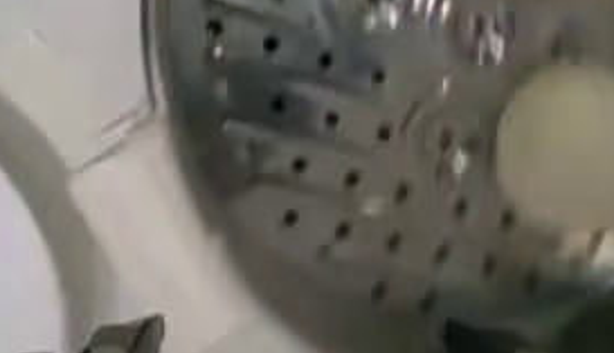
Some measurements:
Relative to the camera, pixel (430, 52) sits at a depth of 33 centimetres.
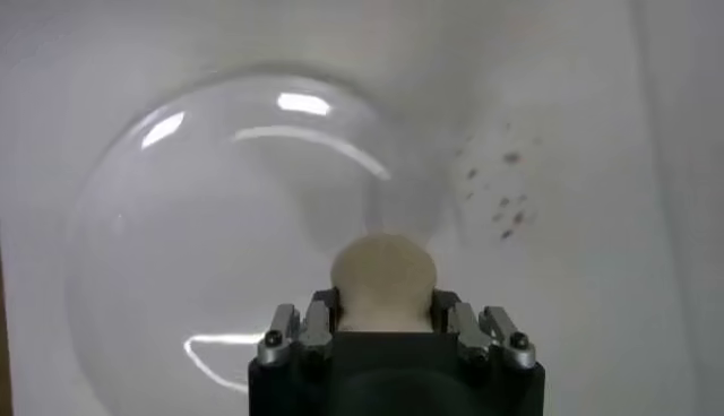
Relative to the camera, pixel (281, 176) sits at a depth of 32 centimetres.
